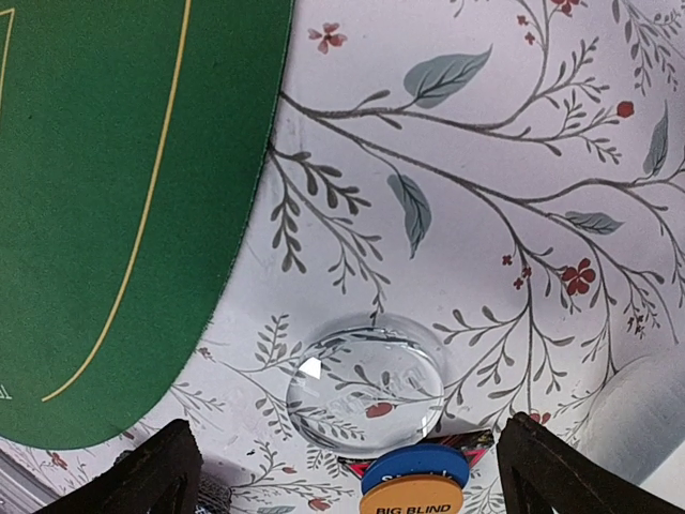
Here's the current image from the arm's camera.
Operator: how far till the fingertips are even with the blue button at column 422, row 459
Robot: 20mm
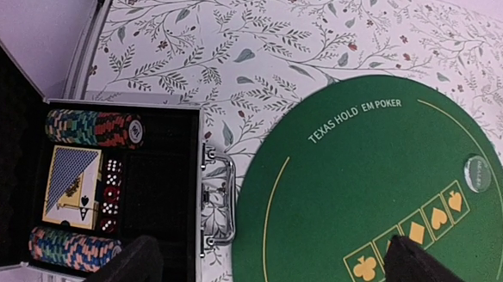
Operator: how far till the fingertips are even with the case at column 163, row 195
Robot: 166mm
